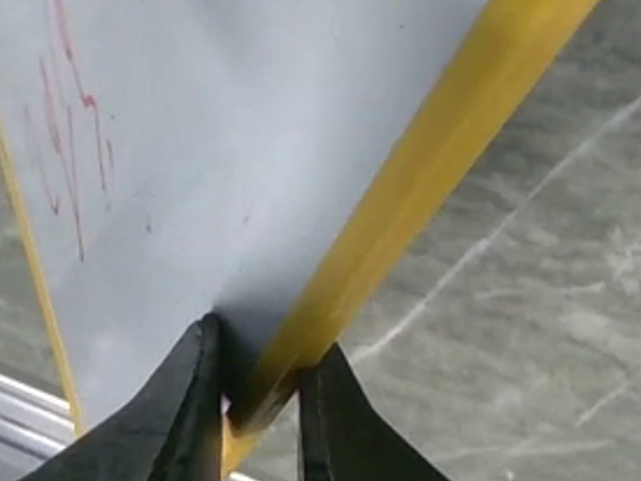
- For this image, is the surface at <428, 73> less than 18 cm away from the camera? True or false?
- True.
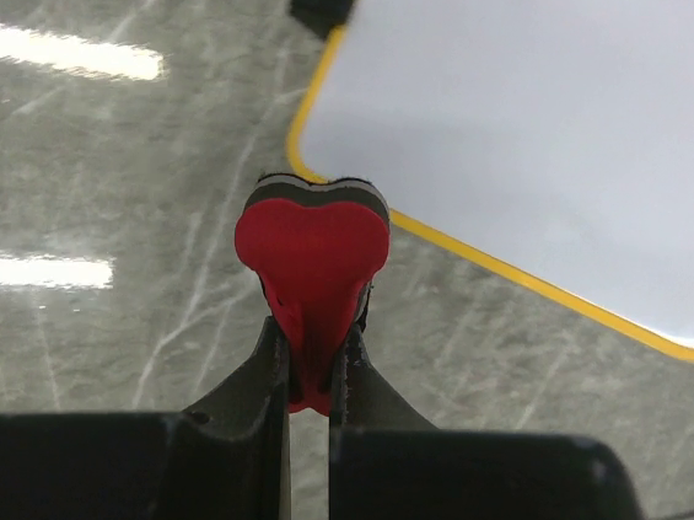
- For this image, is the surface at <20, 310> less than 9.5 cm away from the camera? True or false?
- False.
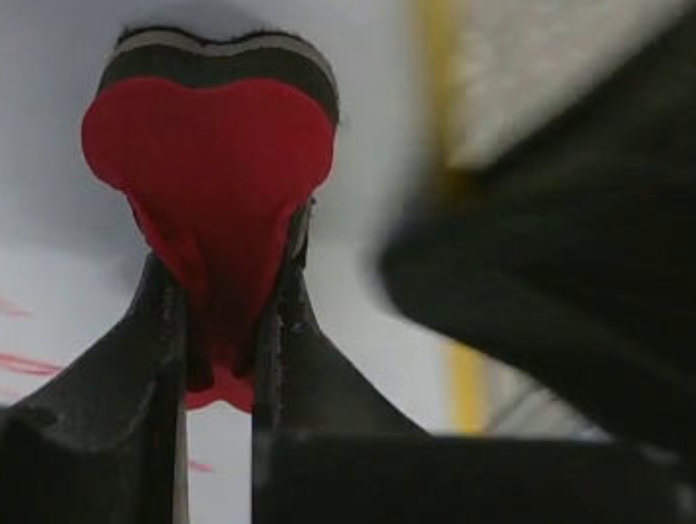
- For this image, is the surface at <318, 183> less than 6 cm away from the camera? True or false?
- False.
